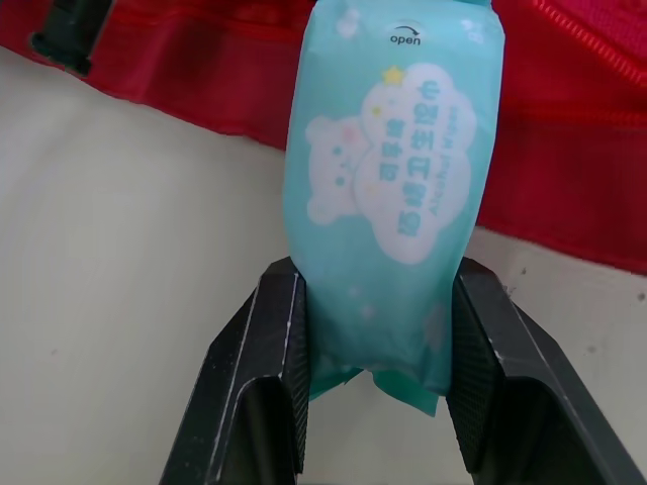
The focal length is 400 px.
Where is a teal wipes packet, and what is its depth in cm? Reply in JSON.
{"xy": [396, 105], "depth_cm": 7.1}
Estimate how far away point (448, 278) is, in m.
0.071
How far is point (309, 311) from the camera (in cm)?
7.5
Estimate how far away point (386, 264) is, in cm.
7.0
